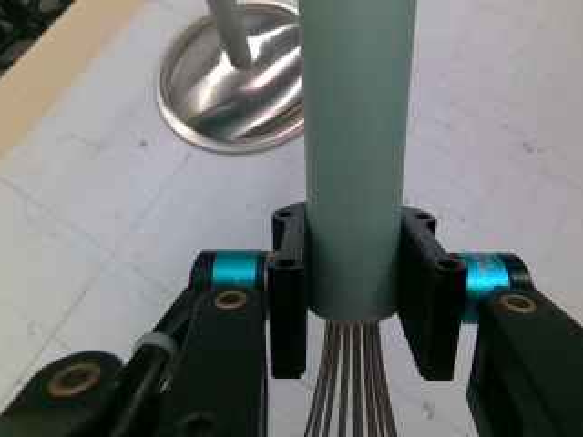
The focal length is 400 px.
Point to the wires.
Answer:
(348, 383)

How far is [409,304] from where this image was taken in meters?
0.09

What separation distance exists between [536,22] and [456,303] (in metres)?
0.33

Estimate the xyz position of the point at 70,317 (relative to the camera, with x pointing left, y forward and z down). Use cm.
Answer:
(14.8, 27.2, 6.7)

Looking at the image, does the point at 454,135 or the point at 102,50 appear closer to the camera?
the point at 454,135

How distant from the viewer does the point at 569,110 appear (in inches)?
10.89

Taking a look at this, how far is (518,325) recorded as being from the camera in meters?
0.06

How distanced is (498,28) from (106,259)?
34.7 centimetres

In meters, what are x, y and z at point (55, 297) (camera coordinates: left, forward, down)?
(0.161, 0.278, 0.054)

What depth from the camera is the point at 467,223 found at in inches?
10.20

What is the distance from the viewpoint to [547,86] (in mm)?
285

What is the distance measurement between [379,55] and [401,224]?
4.0 cm

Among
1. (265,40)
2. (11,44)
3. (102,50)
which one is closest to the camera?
(265,40)

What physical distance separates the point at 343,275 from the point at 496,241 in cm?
20.4

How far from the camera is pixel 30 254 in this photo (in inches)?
11.47

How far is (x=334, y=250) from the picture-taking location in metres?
0.09

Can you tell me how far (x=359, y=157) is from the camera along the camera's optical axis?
3.09 inches

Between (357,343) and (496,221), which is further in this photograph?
(496,221)
